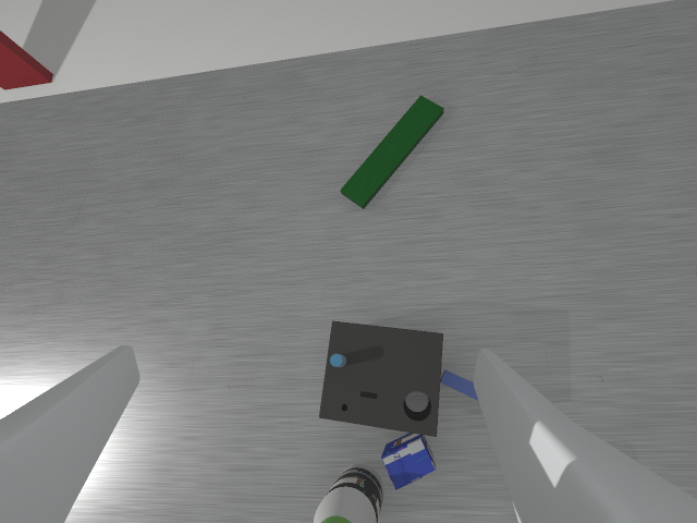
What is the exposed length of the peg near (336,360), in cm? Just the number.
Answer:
2
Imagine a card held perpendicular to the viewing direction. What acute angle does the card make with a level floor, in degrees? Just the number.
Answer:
18
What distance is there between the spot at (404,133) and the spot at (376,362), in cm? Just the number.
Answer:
27
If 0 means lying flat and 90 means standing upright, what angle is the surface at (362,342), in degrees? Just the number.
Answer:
0
